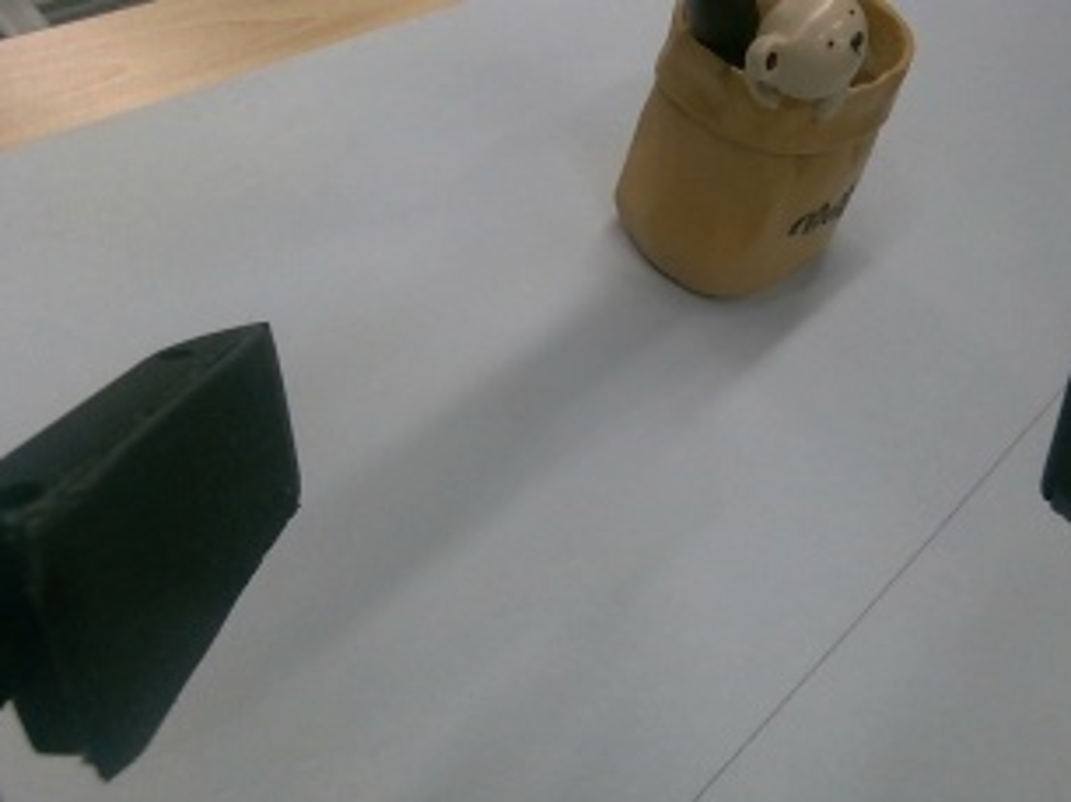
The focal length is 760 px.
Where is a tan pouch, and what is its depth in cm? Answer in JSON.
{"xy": [764, 166], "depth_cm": 21.9}
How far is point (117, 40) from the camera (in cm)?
32.9
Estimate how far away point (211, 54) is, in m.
0.332
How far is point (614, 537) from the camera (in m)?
0.210
